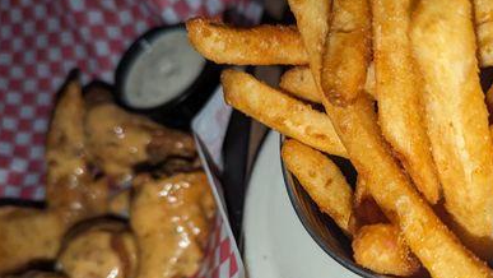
Q: Which is the closer of the two, the dipping sauce near (162,70) or the french fry near (429,228)?
[1] the dipping sauce [2] the french fry
A: [2] the french fry
Q: What is the direct line distance between the french fry near (429,228) and the dipping sauce near (162,70)?
[1] 25 cm [2] 11 cm [3] 16 cm [4] 7 cm
A: [1] 25 cm
